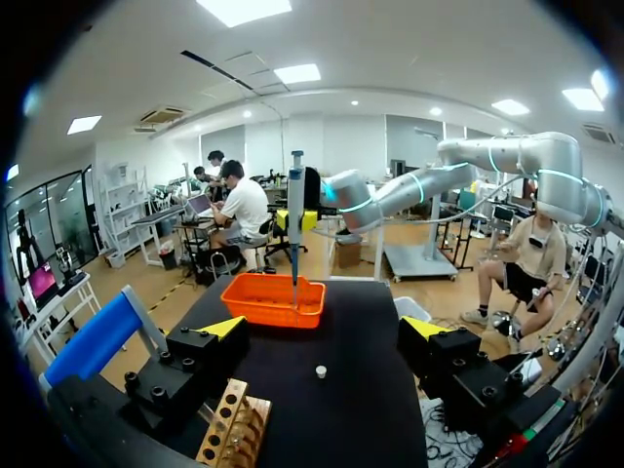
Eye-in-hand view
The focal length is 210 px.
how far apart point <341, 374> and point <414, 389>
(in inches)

6.7

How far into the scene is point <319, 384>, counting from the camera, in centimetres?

37.5

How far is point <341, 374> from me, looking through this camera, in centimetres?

39.7

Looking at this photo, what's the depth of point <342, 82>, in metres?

2.685

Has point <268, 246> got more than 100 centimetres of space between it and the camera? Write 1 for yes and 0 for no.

1

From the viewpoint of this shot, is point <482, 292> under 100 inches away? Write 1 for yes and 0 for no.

1

